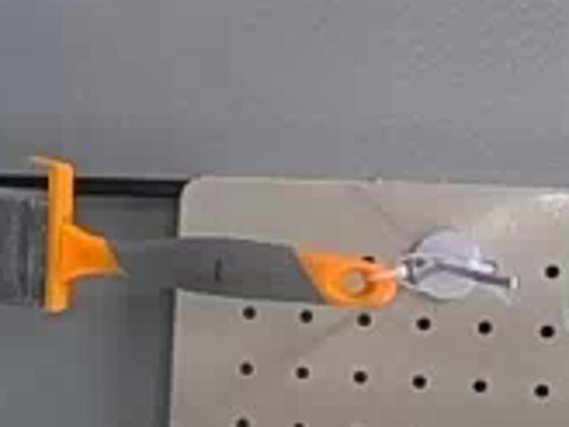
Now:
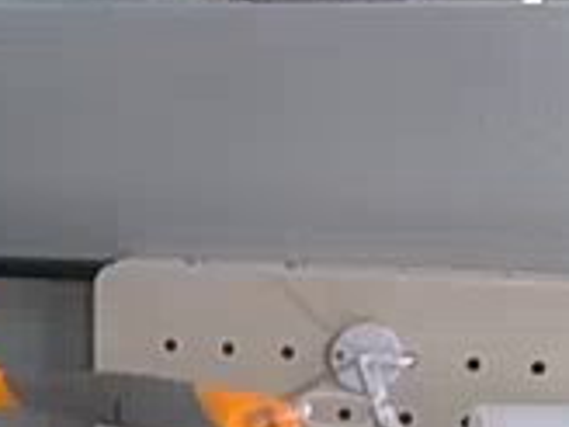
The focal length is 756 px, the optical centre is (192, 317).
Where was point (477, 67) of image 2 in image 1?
out of view
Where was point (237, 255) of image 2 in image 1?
[316, 177]
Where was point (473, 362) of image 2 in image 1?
[552, 270]
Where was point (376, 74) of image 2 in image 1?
[453, 4]
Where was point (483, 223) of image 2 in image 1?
[558, 144]
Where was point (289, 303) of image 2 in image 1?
[371, 213]
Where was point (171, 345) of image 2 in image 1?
hidden
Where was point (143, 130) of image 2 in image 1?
[229, 59]
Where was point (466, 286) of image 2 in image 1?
[545, 194]
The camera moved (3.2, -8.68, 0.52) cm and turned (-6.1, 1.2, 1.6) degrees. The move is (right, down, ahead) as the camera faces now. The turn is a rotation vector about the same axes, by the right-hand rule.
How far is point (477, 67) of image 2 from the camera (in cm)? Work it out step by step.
In image 1: out of view, so can't triangulate
Depth ≈ 35.4 cm
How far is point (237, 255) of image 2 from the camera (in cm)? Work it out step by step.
In image 1: (316, 177)
Lens distortion: small
With the camera's turn undone = (316, 177) rotated by (6.1, -1.2, -1.6) degrees = (298, 89)
Disparity in y = 89 − 255 = -166 px
Pixels from centre = 89 − 317 = -228 px
Depth = (focal length × move down − pixels from centre × move ahead) ÷ disparity = (756 × (-8.68) − (-228) × 0.52) ÷ (-166) = (-6562.08 − (-118.56)) ÷ (-166) = -6443.52 ÷ (-166) = 38.8 cm
